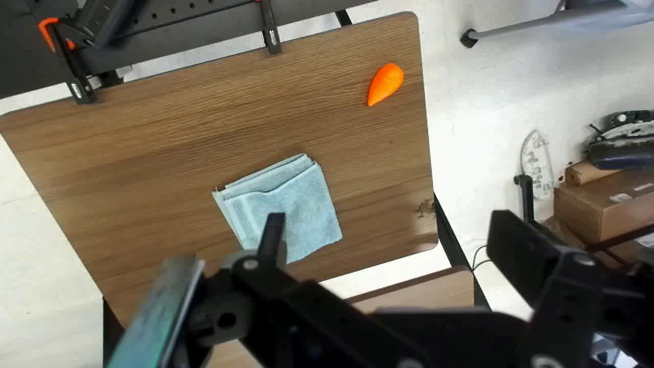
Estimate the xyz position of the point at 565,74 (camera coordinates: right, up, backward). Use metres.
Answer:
(0.895, 0.418, -1.409)

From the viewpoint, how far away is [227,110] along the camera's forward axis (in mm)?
572

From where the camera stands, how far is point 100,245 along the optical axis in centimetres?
63.1

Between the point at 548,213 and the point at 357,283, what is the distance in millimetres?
911

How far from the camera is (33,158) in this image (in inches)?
21.75

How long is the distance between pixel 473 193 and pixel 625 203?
0.542 meters

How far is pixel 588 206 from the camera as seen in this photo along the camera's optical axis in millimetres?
1477

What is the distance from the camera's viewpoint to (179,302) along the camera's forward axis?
9.6cm

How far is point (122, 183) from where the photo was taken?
23.28 inches

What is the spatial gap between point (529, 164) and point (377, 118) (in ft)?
3.926

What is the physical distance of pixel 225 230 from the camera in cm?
65.9

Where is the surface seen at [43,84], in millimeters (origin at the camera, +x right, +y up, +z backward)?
(-387, 138, -512)

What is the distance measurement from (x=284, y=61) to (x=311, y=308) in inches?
20.34

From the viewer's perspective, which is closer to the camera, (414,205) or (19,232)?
(414,205)

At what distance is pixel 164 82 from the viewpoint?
540 mm

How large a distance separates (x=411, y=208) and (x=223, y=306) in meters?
0.623

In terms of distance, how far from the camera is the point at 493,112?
4.667 ft

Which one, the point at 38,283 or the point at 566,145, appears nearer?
the point at 38,283

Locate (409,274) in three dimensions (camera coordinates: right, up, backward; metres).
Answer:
(0.356, -0.387, -1.637)

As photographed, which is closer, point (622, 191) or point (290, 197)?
point (290, 197)

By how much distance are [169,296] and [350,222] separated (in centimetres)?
60.1

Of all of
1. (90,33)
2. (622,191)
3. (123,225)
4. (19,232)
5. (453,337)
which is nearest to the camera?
(453,337)

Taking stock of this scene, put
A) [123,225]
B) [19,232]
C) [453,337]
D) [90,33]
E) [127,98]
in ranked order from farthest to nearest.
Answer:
[19,232]
[123,225]
[127,98]
[90,33]
[453,337]
